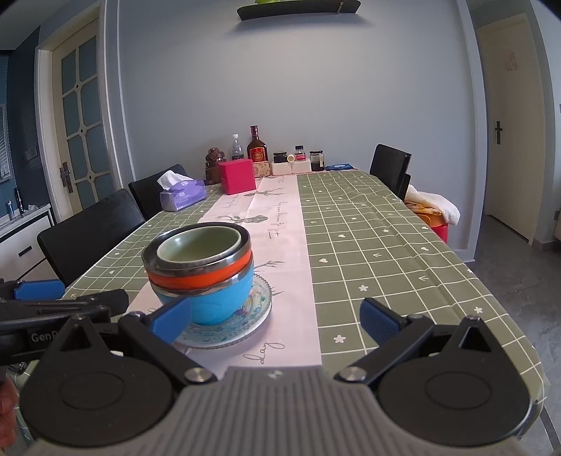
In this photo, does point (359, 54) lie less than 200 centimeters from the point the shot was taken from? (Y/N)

Y.

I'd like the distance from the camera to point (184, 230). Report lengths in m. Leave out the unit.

0.329

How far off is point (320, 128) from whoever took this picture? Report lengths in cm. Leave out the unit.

124.0

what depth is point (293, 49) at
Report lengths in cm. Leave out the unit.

108.7

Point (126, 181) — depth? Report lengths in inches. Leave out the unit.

55.8

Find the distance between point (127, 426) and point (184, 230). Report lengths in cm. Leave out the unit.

31.1

